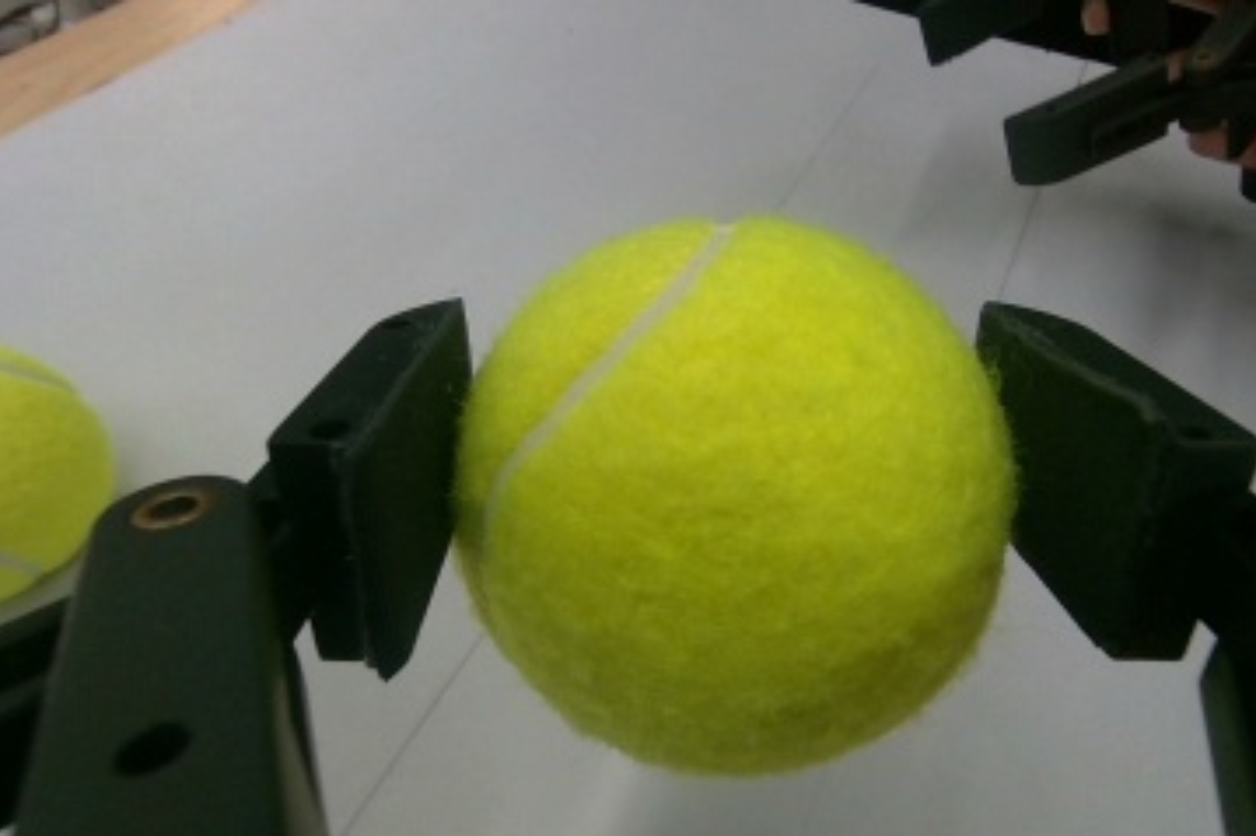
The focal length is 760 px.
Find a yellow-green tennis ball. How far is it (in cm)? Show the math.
Pixel: (19, 445)
Edges: (22, 355), (22, 589)
Apparent size = 589 - 355 = 234 px
True size ~ 5.7 cm
Depth = focal length * true size / apparent size = 760 * 5.7 / 234 = 18.5 cm
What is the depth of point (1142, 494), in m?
0.08
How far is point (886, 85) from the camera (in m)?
0.38
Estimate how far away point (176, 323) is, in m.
0.26
